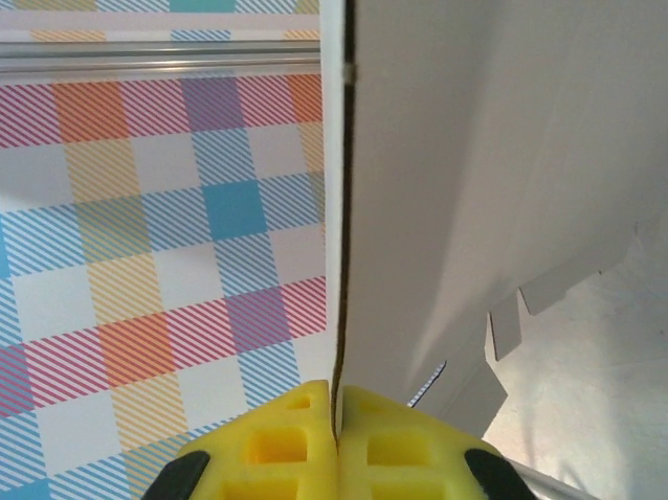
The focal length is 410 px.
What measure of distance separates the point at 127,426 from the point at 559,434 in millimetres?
566

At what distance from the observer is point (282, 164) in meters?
0.68

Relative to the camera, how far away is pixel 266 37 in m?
0.66

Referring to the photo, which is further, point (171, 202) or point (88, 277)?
point (171, 202)

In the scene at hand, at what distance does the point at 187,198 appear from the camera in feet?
2.04

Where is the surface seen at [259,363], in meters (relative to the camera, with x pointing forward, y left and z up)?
(0.626, 0.114, -0.174)

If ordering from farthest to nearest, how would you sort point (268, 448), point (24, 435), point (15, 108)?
point (15, 108)
point (24, 435)
point (268, 448)

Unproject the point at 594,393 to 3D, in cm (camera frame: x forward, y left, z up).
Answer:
(45.3, -28.8, -15.9)

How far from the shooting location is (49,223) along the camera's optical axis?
0.55m

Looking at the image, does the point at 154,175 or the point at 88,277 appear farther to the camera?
the point at 154,175

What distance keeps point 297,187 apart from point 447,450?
2.097 ft

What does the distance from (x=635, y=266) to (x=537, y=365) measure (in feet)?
0.62

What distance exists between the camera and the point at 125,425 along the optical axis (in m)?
0.56

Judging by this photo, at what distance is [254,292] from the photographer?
637mm

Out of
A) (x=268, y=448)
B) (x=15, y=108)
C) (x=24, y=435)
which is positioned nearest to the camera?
(x=268, y=448)

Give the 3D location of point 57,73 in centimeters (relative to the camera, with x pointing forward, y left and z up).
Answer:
(57.5, 39.3, 25.1)

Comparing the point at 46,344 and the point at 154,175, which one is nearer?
the point at 46,344

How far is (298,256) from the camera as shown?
66.9 centimetres

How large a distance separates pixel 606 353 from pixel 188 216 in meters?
0.56

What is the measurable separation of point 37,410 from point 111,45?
0.51 metres

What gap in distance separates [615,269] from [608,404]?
0.15 metres

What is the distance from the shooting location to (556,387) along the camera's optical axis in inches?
19.64

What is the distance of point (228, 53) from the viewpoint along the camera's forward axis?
0.65 m
